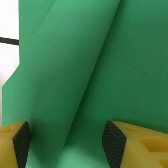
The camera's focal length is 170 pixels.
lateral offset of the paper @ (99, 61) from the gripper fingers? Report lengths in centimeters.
1.6 centimeters to the right
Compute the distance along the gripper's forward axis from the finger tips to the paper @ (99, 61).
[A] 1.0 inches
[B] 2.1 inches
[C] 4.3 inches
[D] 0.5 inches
[D]
